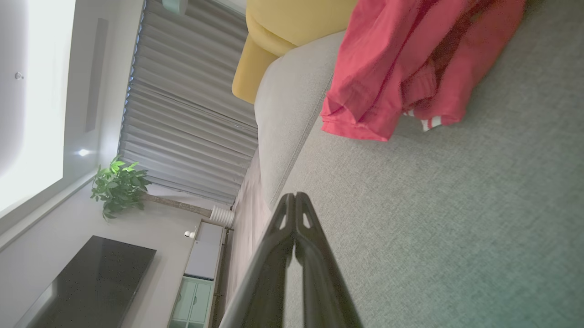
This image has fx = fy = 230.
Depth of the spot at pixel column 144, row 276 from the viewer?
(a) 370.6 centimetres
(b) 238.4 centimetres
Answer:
(b)
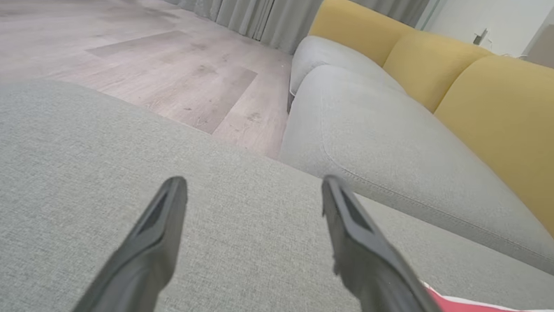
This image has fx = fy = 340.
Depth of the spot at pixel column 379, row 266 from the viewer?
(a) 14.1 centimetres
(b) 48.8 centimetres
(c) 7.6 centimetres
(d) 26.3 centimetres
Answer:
(c)
